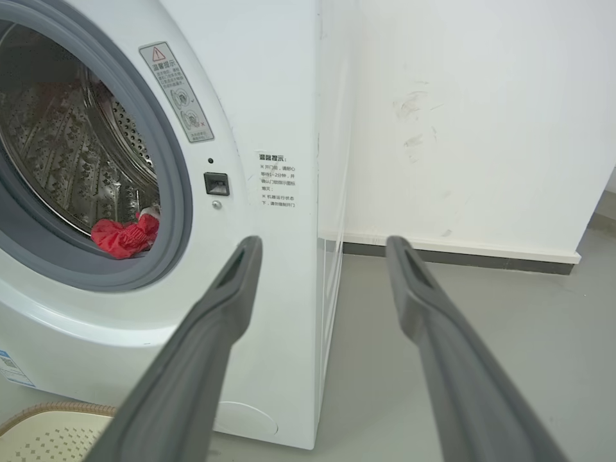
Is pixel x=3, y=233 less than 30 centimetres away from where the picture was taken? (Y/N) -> N
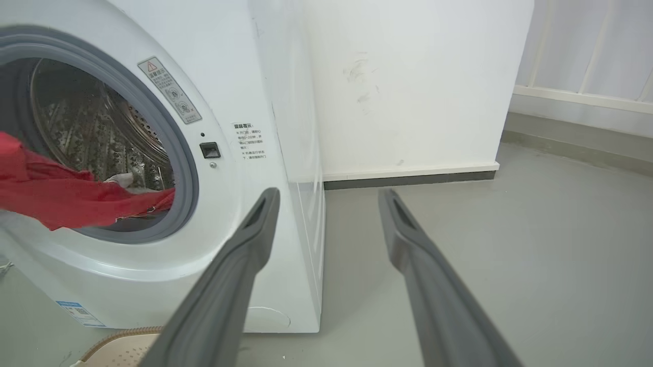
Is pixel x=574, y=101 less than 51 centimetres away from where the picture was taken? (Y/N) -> N
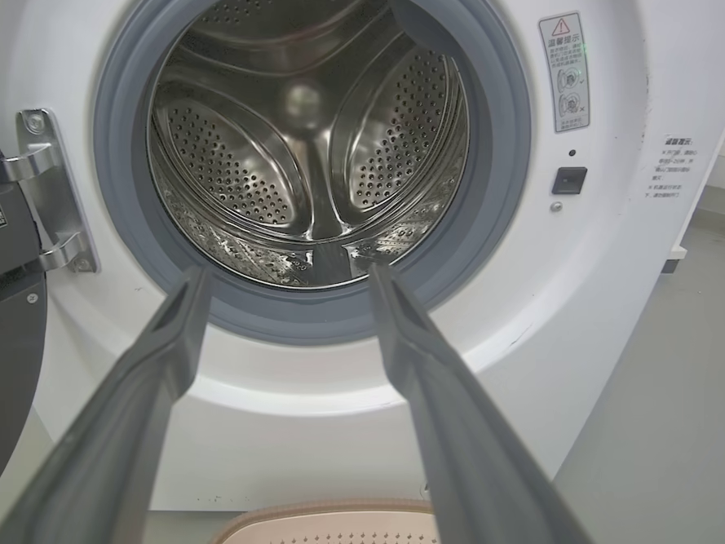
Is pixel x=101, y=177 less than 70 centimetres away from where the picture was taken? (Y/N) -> Y
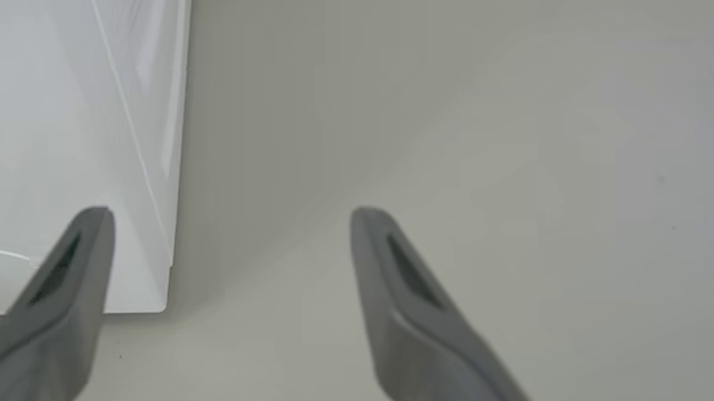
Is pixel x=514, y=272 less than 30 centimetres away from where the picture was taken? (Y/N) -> N
